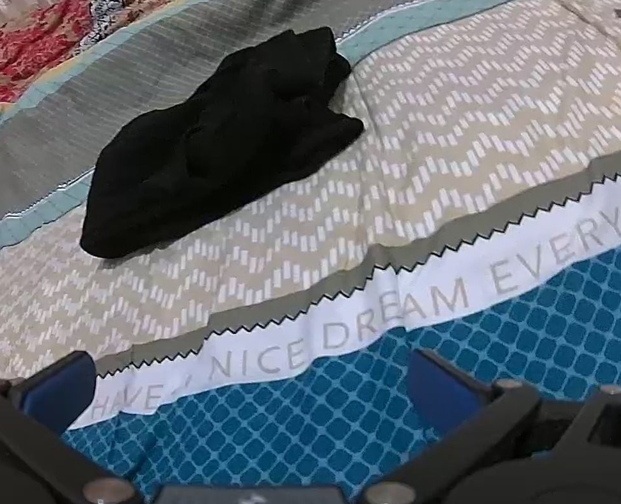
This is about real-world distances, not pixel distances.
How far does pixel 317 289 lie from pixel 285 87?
17.6 centimetres

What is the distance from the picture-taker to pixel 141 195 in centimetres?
39.1

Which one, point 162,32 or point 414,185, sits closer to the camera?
point 414,185

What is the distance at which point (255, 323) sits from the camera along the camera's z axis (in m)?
0.293

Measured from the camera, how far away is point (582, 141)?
258 millimetres

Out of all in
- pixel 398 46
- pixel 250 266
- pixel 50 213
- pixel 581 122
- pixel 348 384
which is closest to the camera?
pixel 348 384

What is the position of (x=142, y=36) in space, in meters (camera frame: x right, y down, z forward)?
(-0.250, -0.334, 0.656)

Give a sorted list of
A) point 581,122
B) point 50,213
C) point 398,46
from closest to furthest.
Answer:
point 581,122 < point 398,46 < point 50,213

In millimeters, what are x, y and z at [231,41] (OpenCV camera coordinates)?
(-107, -303, 637)

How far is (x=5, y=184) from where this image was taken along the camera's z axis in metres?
0.699

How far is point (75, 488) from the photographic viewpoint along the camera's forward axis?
0.177 ft

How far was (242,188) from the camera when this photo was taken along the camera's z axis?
0.384 metres

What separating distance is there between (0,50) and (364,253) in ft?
3.787

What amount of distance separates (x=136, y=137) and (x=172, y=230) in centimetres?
12.2

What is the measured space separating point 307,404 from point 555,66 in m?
0.300

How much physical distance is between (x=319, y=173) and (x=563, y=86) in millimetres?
202

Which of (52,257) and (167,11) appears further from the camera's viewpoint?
(167,11)

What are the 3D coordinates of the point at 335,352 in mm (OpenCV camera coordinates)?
(14, 52, 249)

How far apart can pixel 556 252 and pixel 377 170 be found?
5.75 inches

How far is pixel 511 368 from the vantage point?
0.204 m

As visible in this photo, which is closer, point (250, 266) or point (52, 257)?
point (250, 266)

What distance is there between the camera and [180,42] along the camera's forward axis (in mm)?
645

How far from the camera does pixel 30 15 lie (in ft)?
3.215
